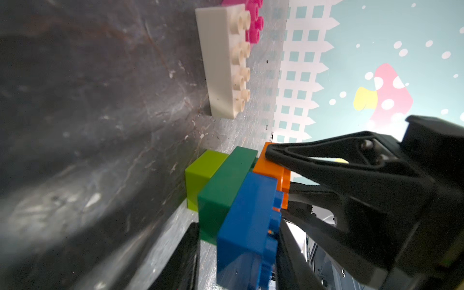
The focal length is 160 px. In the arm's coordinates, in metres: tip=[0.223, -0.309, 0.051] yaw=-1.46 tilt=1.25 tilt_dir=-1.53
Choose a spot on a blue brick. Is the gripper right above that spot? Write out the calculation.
Blue brick: at (247, 247)
Spot straight below the gripper: (178, 213)
Offset right in the image: about -0.015 m (measured parallel to the ground, though from here the point appears right of the landing spot)
Offset up in the image: about 0.020 m (measured parallel to the ground, though from here the point appears below the landing spot)
Image right, in the arm's axes = (cos(yaw), sin(yaw)) = (cos(-1.46), sin(-1.46)) = (0.111, -0.994)
Image up, in the arm's axes = (-sin(yaw), cos(yaw)) = (0.994, 0.111)
Move = offset right * image right + offset up * image up = -0.015 * (0.111, -0.994) + 0.020 * (0.994, 0.111) = (0.018, 0.017) m
Target = tip + move = (0.223, -0.309) + (0.018, 0.017) = (0.241, -0.292) m
Length of the move = sqrt(0.018^2 + 0.017^2) = 0.025 m
Lined up (within 0.02 m)? 0.025 >= 0.02, so no
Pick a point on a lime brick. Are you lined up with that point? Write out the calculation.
Lime brick: at (200, 171)
Spot straight below the gripper: (178, 213)
Offset right in the image: about 0.017 m
Offset up in the image: about 0.022 m
Image right, in the arm's axes = (cos(yaw), sin(yaw)) = (cos(-1.46), sin(-1.46)) = (0.111, -0.994)
Image up, in the arm's axes = (-sin(yaw), cos(yaw)) = (0.994, 0.111)
Move = offset right * image right + offset up * image up = 0.017 * (0.111, -0.994) + 0.022 * (0.994, 0.111) = (0.024, -0.014) m
Target = tip + move = (0.223, -0.309) + (0.024, -0.014) = (0.247, -0.323) m
Length of the move = sqrt(0.024^2 + (-0.014)^2) = 0.028 m
Lined up (within 0.02 m)? 0.028 >= 0.02, so no
